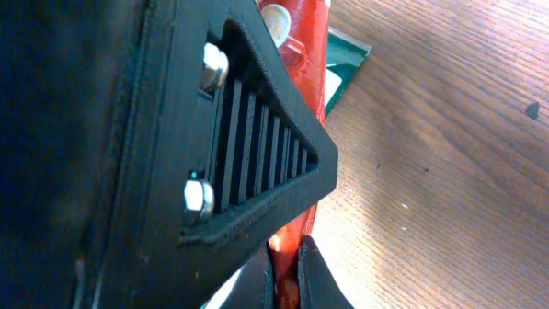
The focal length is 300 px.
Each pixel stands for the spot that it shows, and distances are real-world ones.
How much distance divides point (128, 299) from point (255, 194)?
0.113 feet

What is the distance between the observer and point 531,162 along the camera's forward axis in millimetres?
234

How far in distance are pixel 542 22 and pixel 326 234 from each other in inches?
10.81

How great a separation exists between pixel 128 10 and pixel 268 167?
42 millimetres

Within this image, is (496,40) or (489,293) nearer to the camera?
(489,293)

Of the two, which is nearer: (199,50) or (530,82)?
(199,50)

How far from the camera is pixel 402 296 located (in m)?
0.22

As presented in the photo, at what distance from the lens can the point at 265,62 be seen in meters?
0.06

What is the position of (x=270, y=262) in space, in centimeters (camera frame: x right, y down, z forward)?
(-0.1, 2.9, 8.1)

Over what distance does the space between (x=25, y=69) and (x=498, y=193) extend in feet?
0.95

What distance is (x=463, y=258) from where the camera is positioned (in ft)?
0.73

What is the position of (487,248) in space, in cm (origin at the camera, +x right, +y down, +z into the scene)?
(16.2, 7.2, 22.2)

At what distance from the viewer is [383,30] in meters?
0.29

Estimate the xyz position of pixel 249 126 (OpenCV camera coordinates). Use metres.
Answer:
(-0.005, -0.006, 0.062)

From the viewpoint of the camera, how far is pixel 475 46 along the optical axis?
26.9 centimetres

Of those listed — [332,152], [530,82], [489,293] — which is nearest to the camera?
[332,152]

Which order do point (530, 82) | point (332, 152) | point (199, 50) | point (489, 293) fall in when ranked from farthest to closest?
point (530, 82)
point (489, 293)
point (332, 152)
point (199, 50)

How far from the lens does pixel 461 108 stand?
10.02 inches

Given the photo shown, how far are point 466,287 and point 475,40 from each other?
21.6cm

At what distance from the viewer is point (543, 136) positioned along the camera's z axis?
238 millimetres

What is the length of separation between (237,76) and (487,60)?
29.3cm

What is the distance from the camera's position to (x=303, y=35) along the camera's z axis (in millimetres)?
91

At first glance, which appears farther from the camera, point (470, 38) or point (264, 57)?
point (470, 38)
